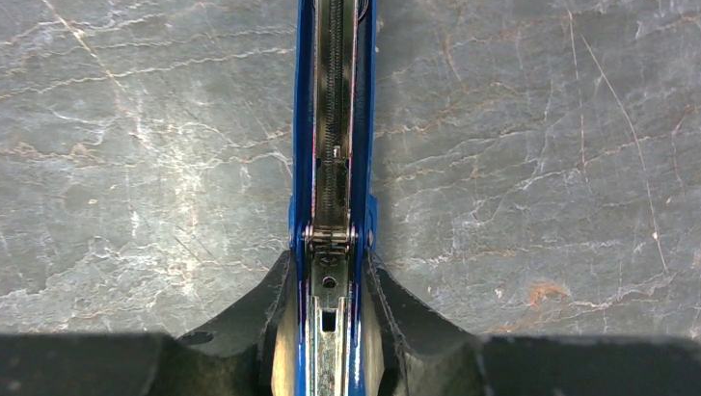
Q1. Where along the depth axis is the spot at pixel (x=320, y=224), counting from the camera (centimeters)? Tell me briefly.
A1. The z-distance from the camera to the spot at pixel (x=320, y=224) is 13.2 cm.

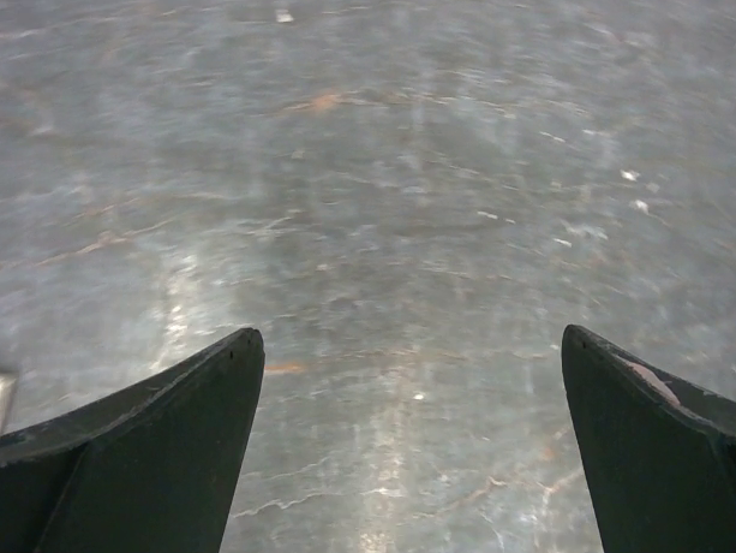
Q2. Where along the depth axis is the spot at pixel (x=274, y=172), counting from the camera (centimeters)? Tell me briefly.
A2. The z-distance from the camera to the spot at pixel (x=274, y=172) is 32.6 cm.

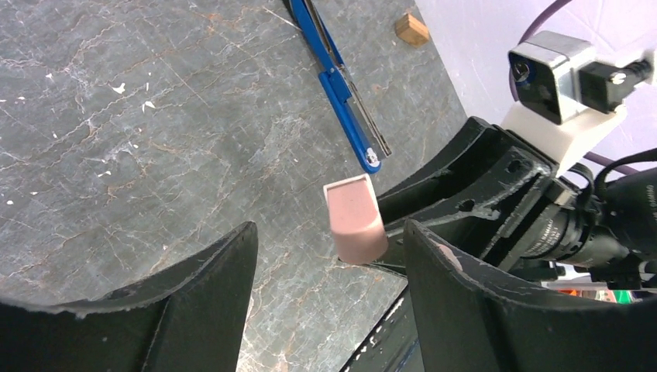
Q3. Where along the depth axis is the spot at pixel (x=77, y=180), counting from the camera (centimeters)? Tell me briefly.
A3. The z-distance from the camera to the spot at pixel (x=77, y=180) is 25.3 cm.

